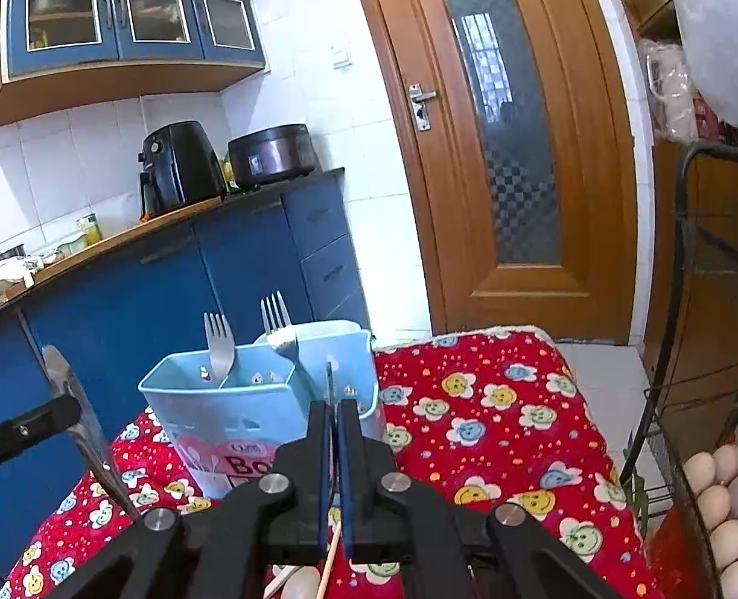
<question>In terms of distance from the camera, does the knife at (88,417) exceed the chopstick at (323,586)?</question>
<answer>No.</answer>
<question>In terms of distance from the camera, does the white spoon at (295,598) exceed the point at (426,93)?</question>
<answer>No.</answer>
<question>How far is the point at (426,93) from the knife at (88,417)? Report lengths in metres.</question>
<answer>1.363 metres.</answer>
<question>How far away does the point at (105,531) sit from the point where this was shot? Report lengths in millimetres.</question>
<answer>246 millimetres.</answer>
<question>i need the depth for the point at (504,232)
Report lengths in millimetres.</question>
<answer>1310 millimetres.</answer>
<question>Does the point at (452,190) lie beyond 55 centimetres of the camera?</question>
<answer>Yes.</answer>
